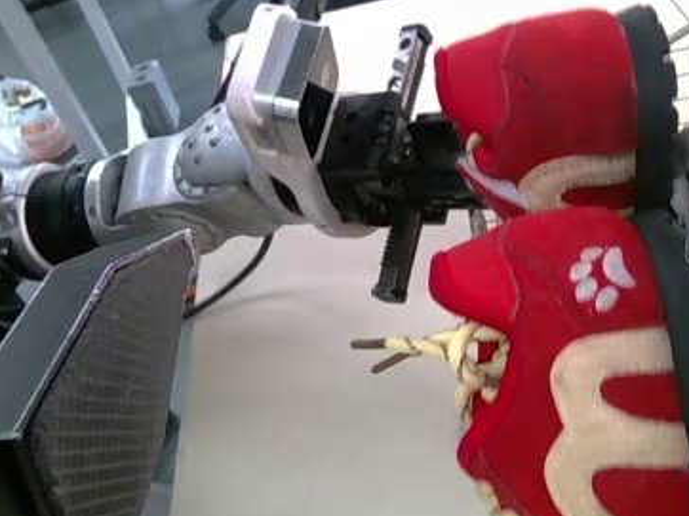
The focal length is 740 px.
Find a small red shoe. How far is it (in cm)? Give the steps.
Location: (556, 101)
Edge pixels: (454, 120), (672, 106)
Apparent span = √((672 − 454)² + (120 − 106)²) = 218 px
Physical span ≈ 6.1 cm
Distance = focal length × physical span / apparent span = 740 × 6.1 / 218 = 20.7 cm
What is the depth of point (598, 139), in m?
0.209
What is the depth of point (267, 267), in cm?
47.5
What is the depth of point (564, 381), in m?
0.188
